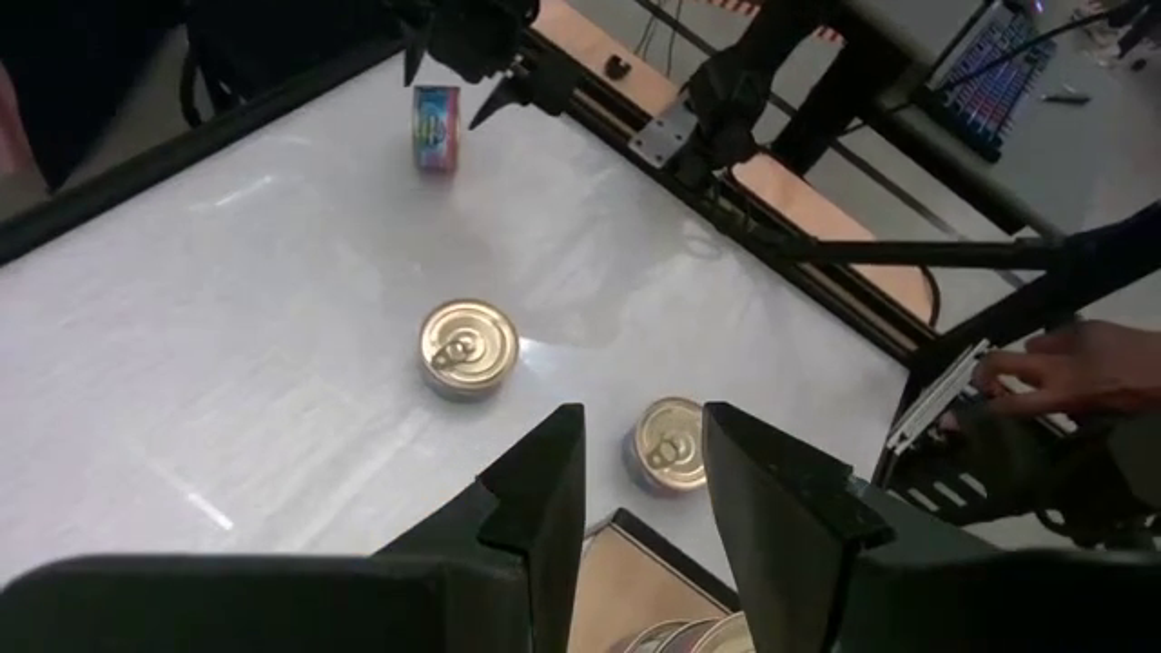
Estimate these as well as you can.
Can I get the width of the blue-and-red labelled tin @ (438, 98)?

Around 4.5 centimeters.

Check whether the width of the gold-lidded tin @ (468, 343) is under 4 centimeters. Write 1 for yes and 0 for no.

0

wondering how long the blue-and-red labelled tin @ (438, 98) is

Around 8.3 centimeters.

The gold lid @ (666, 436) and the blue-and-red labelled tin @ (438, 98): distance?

Around 38.9 centimeters.

